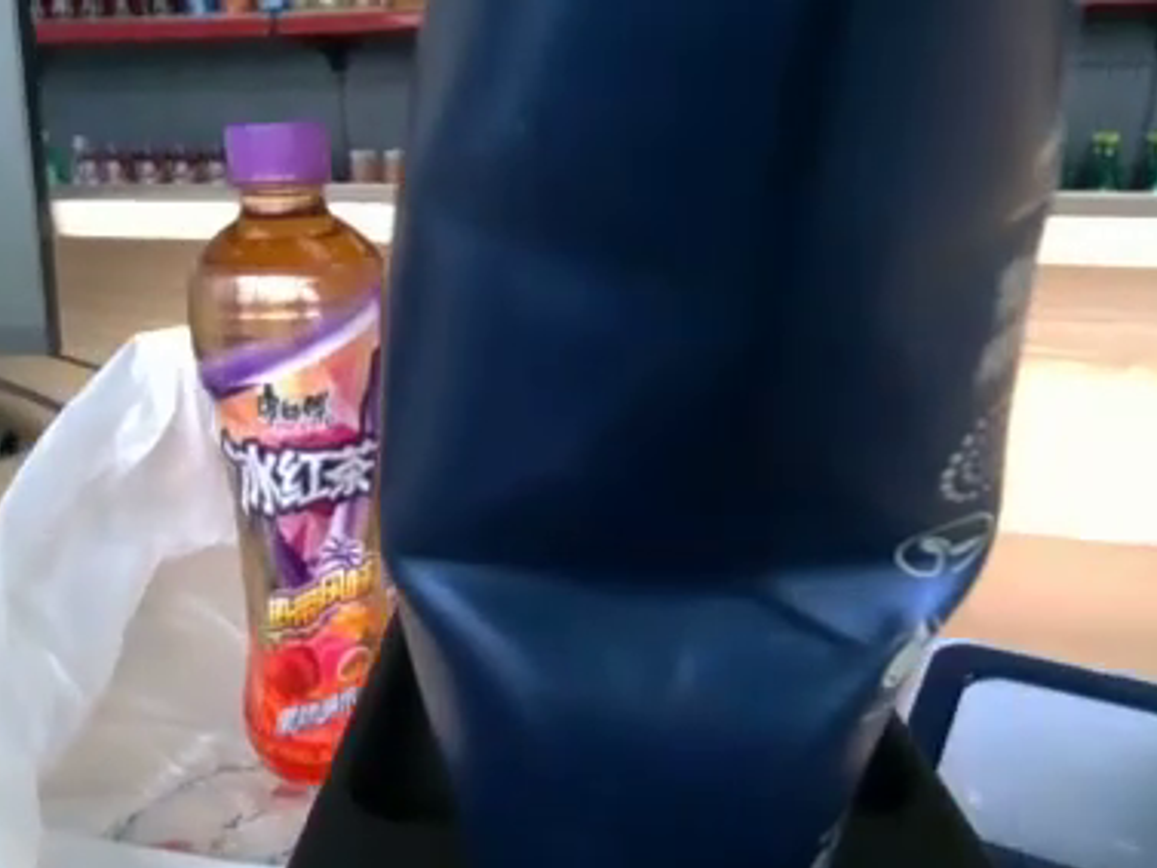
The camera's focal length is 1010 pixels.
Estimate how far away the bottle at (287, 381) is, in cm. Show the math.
True span ≈ 21.4 cm
Endpoints: (283, 123), (295, 780)
Span in pixels = √((295 - 283)² + (780 - 123)²) = 657 px
Distance from the camera = focal length · true span / span in pixels = 1010 · 21.4 / 657 = 32.9 cm
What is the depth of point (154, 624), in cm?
41.6
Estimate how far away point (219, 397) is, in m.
0.310
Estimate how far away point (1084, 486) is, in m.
0.535
